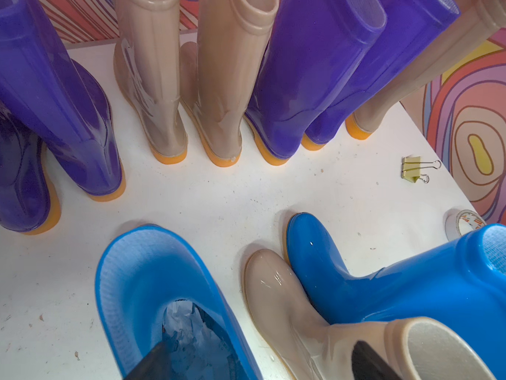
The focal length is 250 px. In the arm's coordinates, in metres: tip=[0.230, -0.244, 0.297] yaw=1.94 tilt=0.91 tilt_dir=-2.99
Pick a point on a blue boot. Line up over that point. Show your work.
Blue boot: pixel (481, 284)
Spot straight below the gripper: (206, 338)
Error right in the image ≈ 0.162 m
Error up in the image ≈ 0.035 m
Image right, in the arm's axes = (cos(yaw), sin(yaw)) = (cos(1.94), sin(1.94)) = (-0.361, 0.933)
Image up, in the arm's axes = (-sin(yaw), cos(yaw)) = (-0.933, -0.361)
Move = error right · image right + error up · image up = 0.162 · (-0.361, 0.933) + 0.035 · (-0.933, -0.361) = (-0.091, 0.139) m
New position = tip + move = (0.230, -0.244) + (-0.091, 0.139) = (0.139, -0.105) m
Length of the move = √((-0.091)² + 0.139²) = 0.166 m
Lined up to begin with (within 0.02 m)? 0.166 ≥ 0.02, so no
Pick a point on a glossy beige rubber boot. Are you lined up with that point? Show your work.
Glossy beige rubber boot: pixel (221, 61)
Spot straight below the gripper: (206, 338)
Error right in the image ≈ -0.021 m (measured parallel to the ground, though from here the point appears right of the landing spot)
Error up in the image ≈ 0.254 m
Image right, in the arm's axes = (cos(yaw), sin(yaw)) = (cos(1.94), sin(1.94)) = (-0.361, 0.933)
Image up, in the arm's axes = (-sin(yaw), cos(yaw)) = (-0.933, -0.361)
Move = error right · image right + error up · image up = -0.021 · (-0.361, 0.933) + 0.254 · (-0.933, -0.361) = (-0.229, -0.111) m
New position = tip + move = (0.230, -0.244) + (-0.229, -0.111) = (0.001, -0.355) m
Length of the move = √((-0.229)² + (-0.111)²) = 0.254 m
Lined up (within 0.02 m)? 0.254 ≥ 0.02, so no
